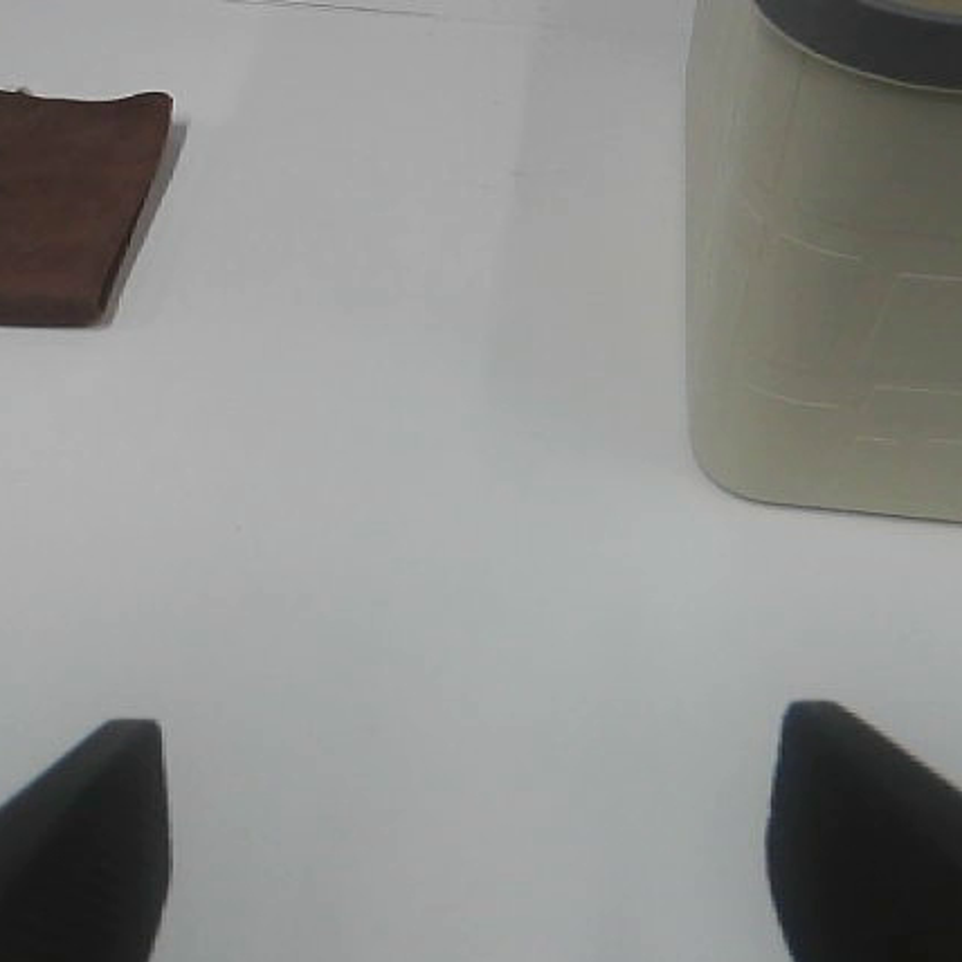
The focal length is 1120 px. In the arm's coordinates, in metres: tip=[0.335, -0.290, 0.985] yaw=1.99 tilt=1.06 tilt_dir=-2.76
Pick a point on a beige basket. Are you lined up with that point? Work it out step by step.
Beige basket: pixel (933, 293)
Going straight down, the gripper lands: below the image
Error right in the image ≈ 0.159 m
Error up in the image ≈ 0.220 m
Image right, in the arm's axes = (cos(yaw), sin(yaw)) = (cos(1.99), sin(1.99)) = (-0.407, 0.913)
Image up, in the arm's axes = (-sin(yaw), cos(yaw)) = (-0.913, -0.407)
Move = error right · image right + error up · image up = 0.159 · (-0.407, 0.913) + 0.220 · (-0.913, -0.407) = (-0.266, 0.056) m
Target = tip + move = (0.335, -0.290) + (-0.266, 0.056) = (0.069, -0.234) m
Length of the move = √((-0.266)² + 0.056²) = 0.272 m
Lined up (within 0.02 m)? 0.272 ≥ 0.02, so no
